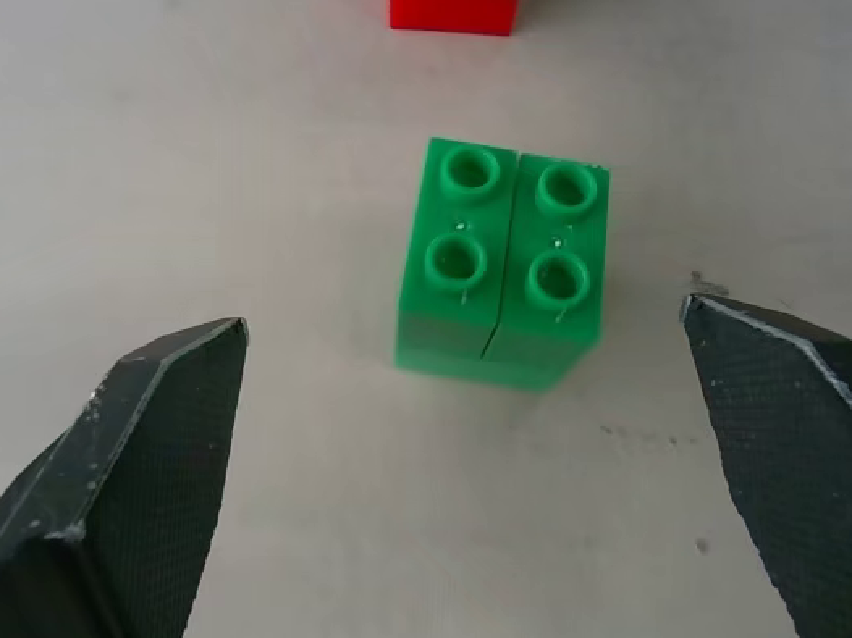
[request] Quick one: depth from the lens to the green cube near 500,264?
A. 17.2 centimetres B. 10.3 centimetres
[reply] B.
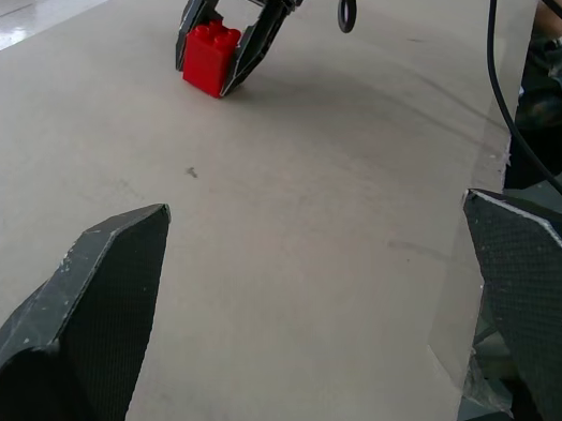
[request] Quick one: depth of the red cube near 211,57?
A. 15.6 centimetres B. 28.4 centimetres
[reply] B.
